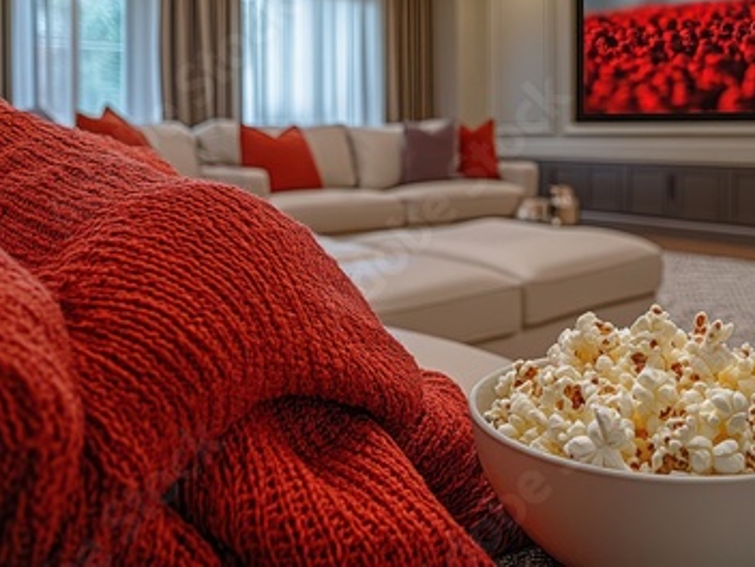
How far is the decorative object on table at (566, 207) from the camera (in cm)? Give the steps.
Edge pixels: (564, 184), (564, 225)
Actual span ≈ 25.3 cm
Span in pixels = 225 − 184 = 41 px
Focal length ≈ 770 px
Depth = focal length × actual span ÷ span in pixels = 770 × 25.3 ÷ 41 = 475.1 cm
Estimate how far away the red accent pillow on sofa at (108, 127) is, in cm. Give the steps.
Edge pixels: (75, 117), (150, 142)
Actual span ≈ 37.0 cm
Span in pixels = √((150 − 75)² + (142 − 117)²) = 79 px
Depth = focal length × actual span ÷ span in pixels = 770 × 37.0 ÷ 79 = 360.6 cm
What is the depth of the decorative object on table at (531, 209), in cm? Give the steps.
Edge pixels: (515, 215), (551, 215)
Actual span ≈ 21.2 cm
Span in pixels = 551 − 515 = 36 px
Depth = focal length × actual span ÷ span in pixels = 770 × 21.2 ÷ 36 = 453.4 cm
